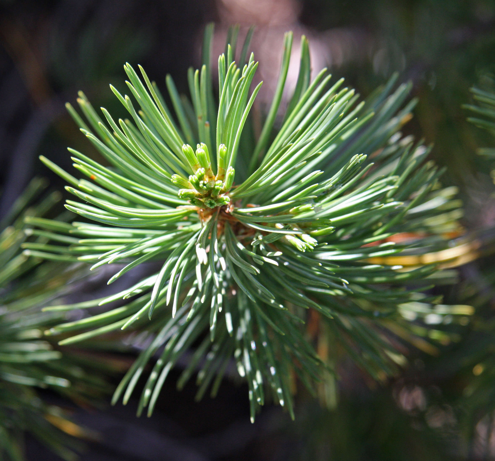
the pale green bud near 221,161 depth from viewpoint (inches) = 4.2
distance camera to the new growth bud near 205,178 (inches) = 4.3
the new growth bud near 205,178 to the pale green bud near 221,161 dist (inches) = 0.2
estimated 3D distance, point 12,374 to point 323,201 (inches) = 4.0
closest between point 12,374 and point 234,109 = point 234,109
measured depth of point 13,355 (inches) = 5.6
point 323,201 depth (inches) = 4.4
